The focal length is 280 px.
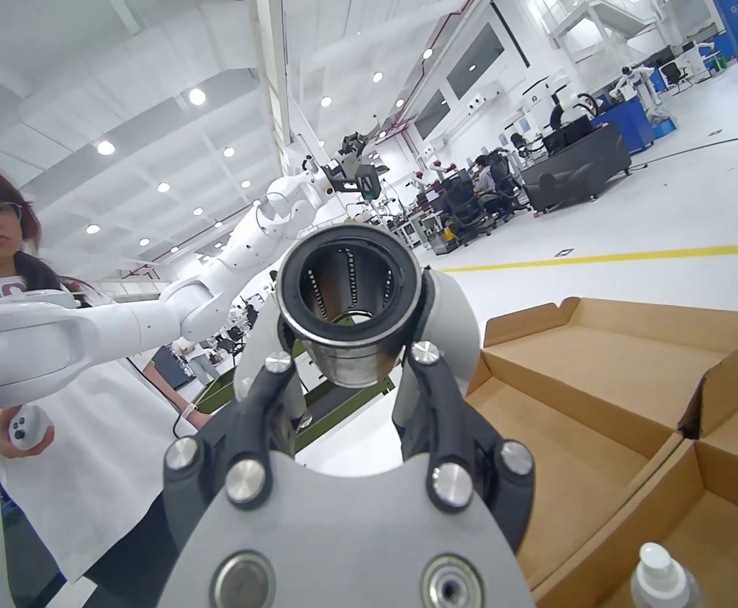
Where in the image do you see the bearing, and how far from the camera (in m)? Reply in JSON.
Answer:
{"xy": [345, 360], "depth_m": 0.104}

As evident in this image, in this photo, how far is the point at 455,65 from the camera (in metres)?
5.434

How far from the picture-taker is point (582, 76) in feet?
11.989

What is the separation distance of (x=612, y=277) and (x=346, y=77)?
17.373 ft

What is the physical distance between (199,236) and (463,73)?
712.7cm

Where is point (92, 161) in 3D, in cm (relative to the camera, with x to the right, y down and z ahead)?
(-358.7, -182.6, 355.5)

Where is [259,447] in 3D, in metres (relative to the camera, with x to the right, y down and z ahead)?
(-0.023, 0.036, 0.065)

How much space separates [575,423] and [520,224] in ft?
12.344

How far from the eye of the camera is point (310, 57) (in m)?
3.718

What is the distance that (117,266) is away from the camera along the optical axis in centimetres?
617.9

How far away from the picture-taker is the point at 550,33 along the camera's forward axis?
3733mm

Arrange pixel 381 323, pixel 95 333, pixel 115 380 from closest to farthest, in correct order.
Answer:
1. pixel 381 323
2. pixel 95 333
3. pixel 115 380

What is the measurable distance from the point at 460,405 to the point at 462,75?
7.337 meters

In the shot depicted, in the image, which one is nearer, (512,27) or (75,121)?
(75,121)

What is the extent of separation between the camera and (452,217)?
419.3 centimetres

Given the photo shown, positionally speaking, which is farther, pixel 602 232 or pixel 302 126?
pixel 302 126

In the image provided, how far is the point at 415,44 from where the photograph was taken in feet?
15.706

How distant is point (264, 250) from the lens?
0.571m
